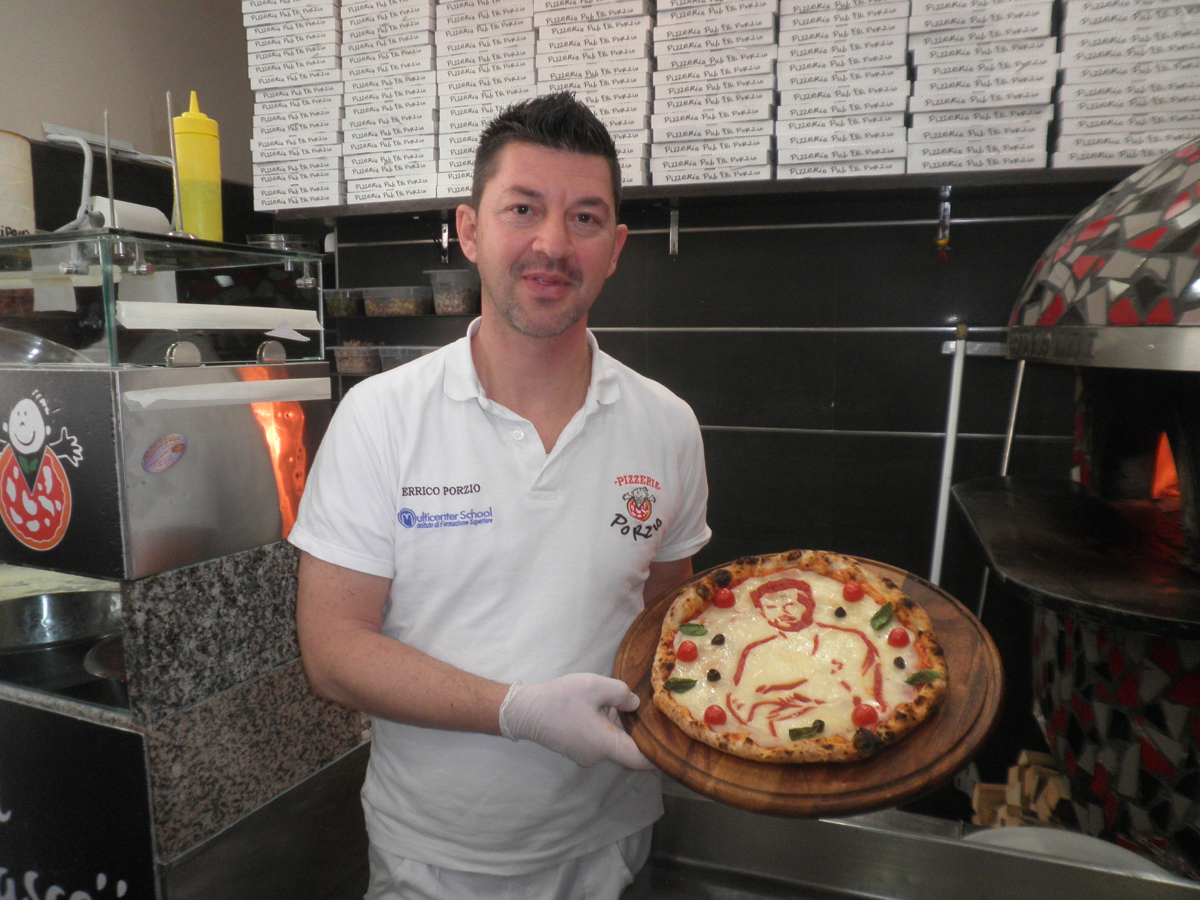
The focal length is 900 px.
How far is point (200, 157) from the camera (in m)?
1.376
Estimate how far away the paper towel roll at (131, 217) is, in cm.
166.0
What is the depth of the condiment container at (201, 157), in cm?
141.0
